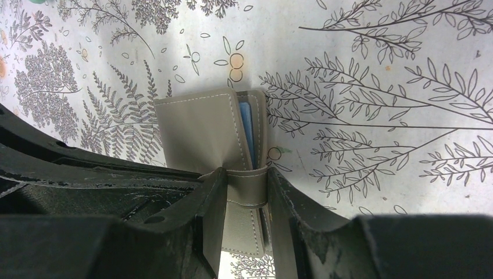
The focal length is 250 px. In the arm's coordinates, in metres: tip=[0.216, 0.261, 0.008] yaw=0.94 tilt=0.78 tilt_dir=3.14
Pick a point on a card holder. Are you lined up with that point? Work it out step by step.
Card holder: at (204, 136)
Going straight down, the gripper lands at: (247, 173)
Error right in the picture ≈ -0.025 m
Error up in the picture ≈ 0.021 m
Picture right, in the arm's axes = (cos(yaw), sin(yaw)) = (cos(0.94), sin(0.94)) = (0.590, 0.808)
Picture up, in the arm's axes = (-sin(yaw), cos(yaw)) = (-0.808, 0.590)
Move = error right × picture right + error up × picture up = -0.025 × (0.590, 0.808) + 0.021 × (-0.808, 0.590) = (-0.032, -0.008) m
New position = tip + move = (0.216, 0.261) + (-0.032, -0.008) = (0.184, 0.253) m
Length of the move = √((-0.032)² + (-0.008)²) = 0.033 m
Lined up (within 0.02 m)? 0.033 ≥ 0.02, so no
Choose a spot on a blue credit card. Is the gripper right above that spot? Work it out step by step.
Blue credit card: at (245, 108)
Going straight down, the gripper lands at: (247, 173)
Error right in the picture ≈ -0.001 m
Error up in the picture ≈ 0.038 m
Picture right, in the arm's axes = (cos(yaw), sin(yaw)) = (cos(0.94), sin(0.94)) = (0.590, 0.808)
Picture up, in the arm's axes = (-sin(yaw), cos(yaw)) = (-0.808, 0.590)
Move = error right × picture right + error up × picture up = -0.001 × (0.590, 0.808) + 0.038 × (-0.808, 0.590) = (-0.031, 0.022) m
New position = tip + move = (0.216, 0.261) + (-0.031, 0.022) = (0.185, 0.283) m
Length of the move = √((-0.031)² + 0.022²) = 0.038 m
Lined up (within 0.02 m)? 0.038 ≥ 0.02, so no
